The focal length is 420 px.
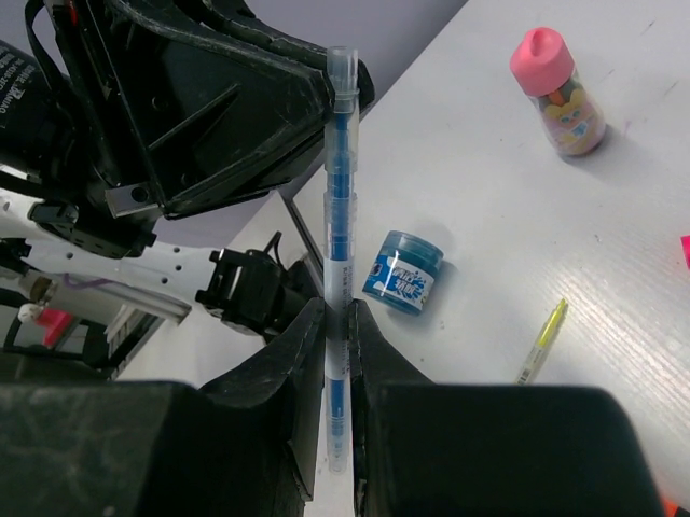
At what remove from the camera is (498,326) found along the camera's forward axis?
1.257 ft

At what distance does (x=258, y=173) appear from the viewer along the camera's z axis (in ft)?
0.504

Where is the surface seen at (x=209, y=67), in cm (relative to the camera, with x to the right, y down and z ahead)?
(-4.7, -6.1, 13.6)

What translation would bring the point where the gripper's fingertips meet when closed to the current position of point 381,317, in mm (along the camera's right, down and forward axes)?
(36, 51, 334)

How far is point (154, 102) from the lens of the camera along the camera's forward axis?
0.502 ft

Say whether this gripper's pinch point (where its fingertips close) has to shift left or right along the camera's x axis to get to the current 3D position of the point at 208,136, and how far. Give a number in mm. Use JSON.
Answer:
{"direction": "left", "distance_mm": 46}

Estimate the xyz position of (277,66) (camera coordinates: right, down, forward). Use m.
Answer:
(-0.021, -0.052, 0.116)

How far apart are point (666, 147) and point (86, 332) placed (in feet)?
6.205

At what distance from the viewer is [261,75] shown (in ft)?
0.399

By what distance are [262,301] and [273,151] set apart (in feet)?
1.149

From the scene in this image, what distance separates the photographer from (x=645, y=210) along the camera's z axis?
13.45 inches

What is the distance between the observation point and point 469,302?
415 millimetres

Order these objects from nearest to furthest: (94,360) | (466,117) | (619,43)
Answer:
(619,43) < (466,117) < (94,360)

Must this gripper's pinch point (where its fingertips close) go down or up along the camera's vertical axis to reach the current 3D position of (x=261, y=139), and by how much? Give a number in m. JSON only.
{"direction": "up", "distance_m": 0.055}

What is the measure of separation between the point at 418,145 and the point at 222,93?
0.459 m

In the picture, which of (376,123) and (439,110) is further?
(376,123)

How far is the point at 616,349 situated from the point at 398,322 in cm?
21.0

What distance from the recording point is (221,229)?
0.770 meters

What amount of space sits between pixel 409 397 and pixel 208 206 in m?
0.150

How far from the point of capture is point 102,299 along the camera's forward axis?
100.4 cm

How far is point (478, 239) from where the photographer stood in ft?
1.440

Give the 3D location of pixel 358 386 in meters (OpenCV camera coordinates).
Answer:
(0.001, 0.025, 0.081)

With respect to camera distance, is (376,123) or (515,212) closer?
(515,212)

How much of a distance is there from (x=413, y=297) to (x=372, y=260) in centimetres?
12.7

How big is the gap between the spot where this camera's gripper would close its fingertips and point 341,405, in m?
0.039

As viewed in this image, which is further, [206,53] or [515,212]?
[515,212]

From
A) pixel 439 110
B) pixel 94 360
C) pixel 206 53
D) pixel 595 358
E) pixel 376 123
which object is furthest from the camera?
pixel 94 360
